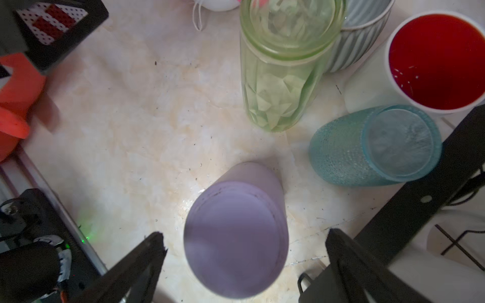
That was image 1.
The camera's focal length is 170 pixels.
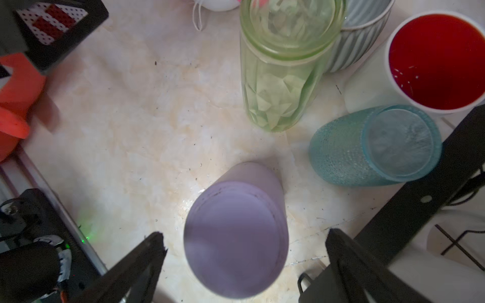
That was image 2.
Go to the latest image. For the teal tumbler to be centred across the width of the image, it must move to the left.
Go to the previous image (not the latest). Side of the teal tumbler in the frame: right.
